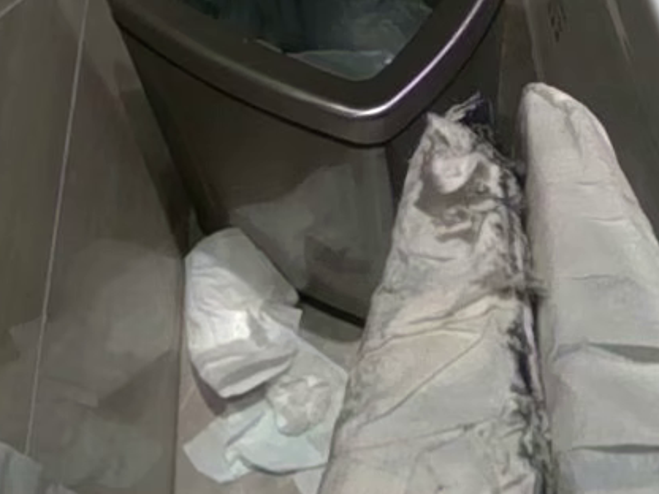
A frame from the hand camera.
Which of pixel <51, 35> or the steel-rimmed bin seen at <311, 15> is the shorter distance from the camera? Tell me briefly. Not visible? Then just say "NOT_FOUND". Pixel <51, 35> is the nearer one.
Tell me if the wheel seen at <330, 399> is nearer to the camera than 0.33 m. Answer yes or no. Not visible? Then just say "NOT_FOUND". NOT_FOUND
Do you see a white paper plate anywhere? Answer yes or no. No
